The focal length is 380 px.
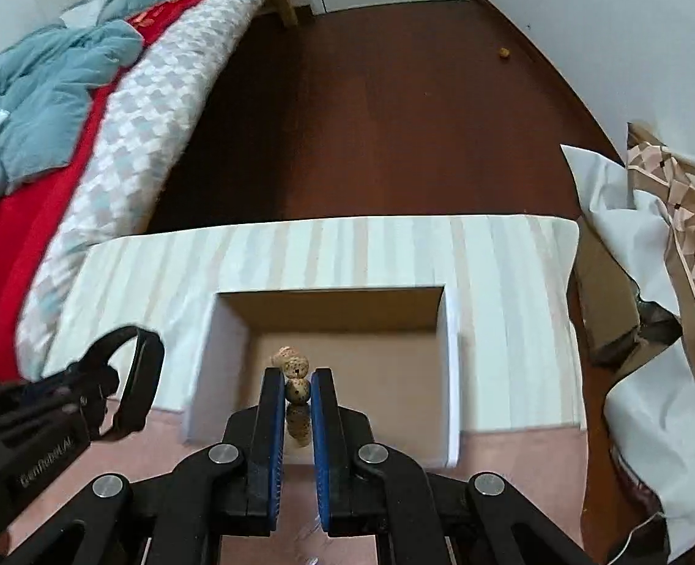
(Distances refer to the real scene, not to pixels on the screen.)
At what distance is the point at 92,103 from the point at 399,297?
2.268 feet

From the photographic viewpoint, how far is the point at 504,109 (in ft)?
3.537

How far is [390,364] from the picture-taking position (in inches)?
11.62

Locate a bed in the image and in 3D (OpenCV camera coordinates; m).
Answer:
[92,127], at (-0.454, -0.288, 0.528)

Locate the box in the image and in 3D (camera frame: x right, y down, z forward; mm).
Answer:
(453,357), at (65, 45, 222)

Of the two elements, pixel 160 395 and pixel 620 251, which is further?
pixel 620 251

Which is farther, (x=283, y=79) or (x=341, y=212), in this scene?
(x=283, y=79)

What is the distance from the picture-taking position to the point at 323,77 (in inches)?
52.23

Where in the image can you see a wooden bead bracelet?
(293, 363)

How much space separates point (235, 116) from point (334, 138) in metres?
0.449

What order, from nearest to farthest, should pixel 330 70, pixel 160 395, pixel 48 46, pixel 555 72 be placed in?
pixel 160 395, pixel 48 46, pixel 555 72, pixel 330 70

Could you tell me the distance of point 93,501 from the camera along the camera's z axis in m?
0.048

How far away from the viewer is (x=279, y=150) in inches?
44.24

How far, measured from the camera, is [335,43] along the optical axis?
148.7 cm

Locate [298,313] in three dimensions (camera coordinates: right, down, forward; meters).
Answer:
(-0.039, 0.025, 0.295)

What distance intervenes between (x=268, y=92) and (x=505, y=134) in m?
0.895

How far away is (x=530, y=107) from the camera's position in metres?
1.072

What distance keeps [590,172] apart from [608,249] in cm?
18.6

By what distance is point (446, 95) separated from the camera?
1.151 metres

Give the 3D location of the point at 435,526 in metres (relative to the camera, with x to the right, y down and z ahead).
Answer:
(0.016, 0.041, 0.053)
